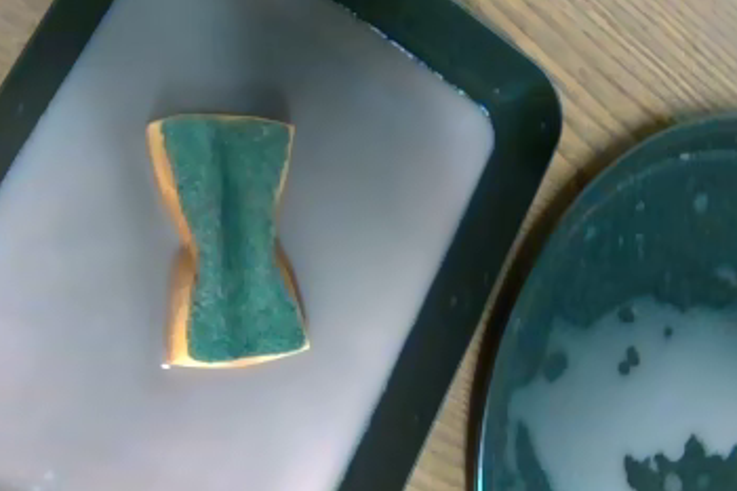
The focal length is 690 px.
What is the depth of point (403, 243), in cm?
30.1
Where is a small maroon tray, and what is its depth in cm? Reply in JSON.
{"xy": [34, 352], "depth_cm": 24.6}
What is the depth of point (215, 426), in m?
0.271
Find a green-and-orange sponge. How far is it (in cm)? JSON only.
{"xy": [226, 241], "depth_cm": 24.5}
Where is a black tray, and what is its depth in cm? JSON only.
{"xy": [405, 399], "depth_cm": 28.6}
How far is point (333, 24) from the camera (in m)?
0.289
